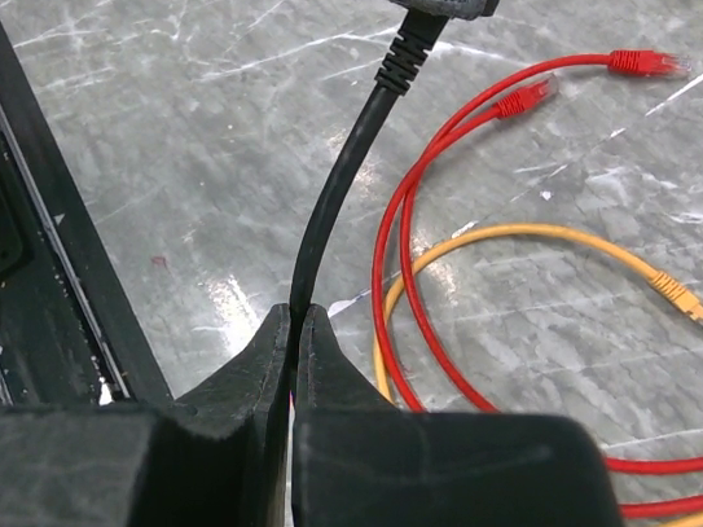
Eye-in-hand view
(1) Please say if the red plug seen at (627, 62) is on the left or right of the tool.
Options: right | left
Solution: right
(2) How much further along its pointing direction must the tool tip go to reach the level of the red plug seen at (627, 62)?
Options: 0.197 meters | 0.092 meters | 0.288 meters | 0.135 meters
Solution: 0.197 meters
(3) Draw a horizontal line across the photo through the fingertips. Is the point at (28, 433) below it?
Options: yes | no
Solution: yes
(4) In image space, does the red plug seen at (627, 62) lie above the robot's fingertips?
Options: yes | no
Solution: yes
